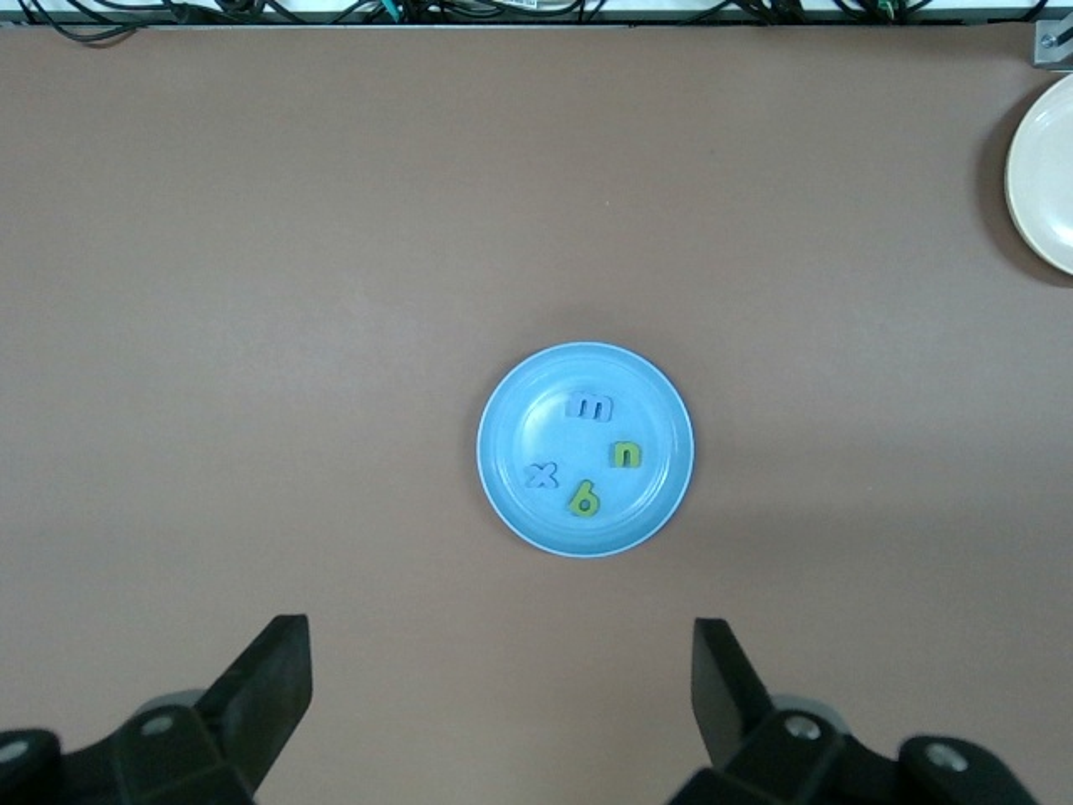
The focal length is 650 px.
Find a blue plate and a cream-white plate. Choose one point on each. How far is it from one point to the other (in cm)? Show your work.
Blue plate: at (520, 428), depth: about 62.0 cm
Cream-white plate: at (1047, 176), depth: about 60.5 cm
Gap across the image: about 54.8 cm
Depth gap = 62.0 - 60.5 = 1.5 cm
Total distance = sqrt(gap across the image^2 + depth gap^2) = sqrt(54.8^2 + 1.5^2) = 54.8 cm
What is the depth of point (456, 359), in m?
0.626
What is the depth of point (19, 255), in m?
0.627
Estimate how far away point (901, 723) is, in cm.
62.9
